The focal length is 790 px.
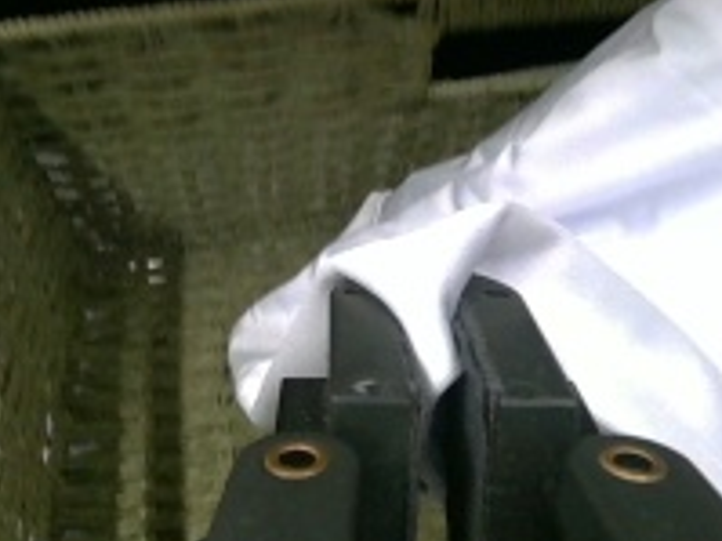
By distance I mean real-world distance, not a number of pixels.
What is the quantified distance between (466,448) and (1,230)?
211 millimetres

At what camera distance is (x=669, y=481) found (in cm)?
6.8

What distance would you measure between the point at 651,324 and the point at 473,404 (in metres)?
0.03

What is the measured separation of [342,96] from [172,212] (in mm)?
86

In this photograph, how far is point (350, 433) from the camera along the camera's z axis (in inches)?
3.01

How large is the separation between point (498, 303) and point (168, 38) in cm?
19.1

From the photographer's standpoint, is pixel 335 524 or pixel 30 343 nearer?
pixel 335 524

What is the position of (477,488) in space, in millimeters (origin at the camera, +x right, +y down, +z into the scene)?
(12, 22, 79)

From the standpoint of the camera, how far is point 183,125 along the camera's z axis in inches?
10.97

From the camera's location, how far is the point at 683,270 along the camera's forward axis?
10.9 centimetres

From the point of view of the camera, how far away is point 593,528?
2.51 inches

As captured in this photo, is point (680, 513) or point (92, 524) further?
point (92, 524)

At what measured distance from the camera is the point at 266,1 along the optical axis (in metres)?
0.25

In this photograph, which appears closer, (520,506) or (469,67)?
(520,506)

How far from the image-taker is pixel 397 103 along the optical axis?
288 millimetres

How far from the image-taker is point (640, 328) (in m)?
0.10

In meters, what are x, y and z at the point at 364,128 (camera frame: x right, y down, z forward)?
(0.001, -0.053, 0.295)

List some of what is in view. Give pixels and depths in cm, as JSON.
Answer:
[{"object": "basket", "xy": [96, 205], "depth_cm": 30.3}]
